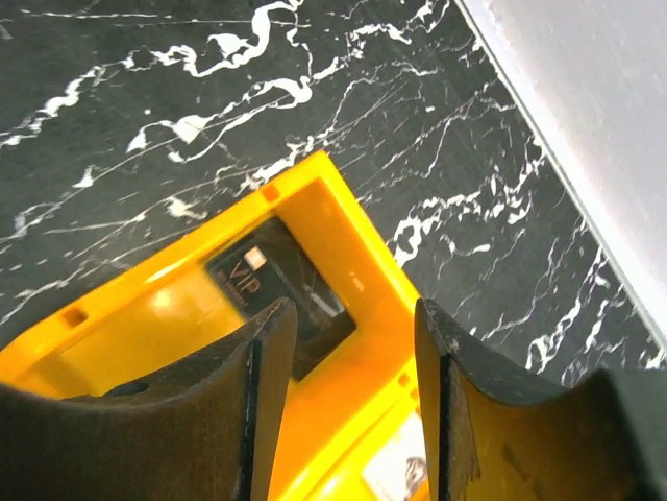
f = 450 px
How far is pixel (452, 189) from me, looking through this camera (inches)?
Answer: The camera is 13.7 inches from pixel (452, 189).
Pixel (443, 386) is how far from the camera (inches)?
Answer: Depth: 3.7 inches.
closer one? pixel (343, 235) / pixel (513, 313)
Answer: Pixel (343, 235) is closest.
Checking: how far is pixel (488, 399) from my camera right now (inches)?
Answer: Depth: 2.4 inches.
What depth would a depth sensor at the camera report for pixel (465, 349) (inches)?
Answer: It's 3.7 inches away.
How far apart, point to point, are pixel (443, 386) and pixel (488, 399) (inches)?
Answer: Just about 1.3 inches.
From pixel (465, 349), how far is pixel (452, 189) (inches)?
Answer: Approximately 10.7 inches.
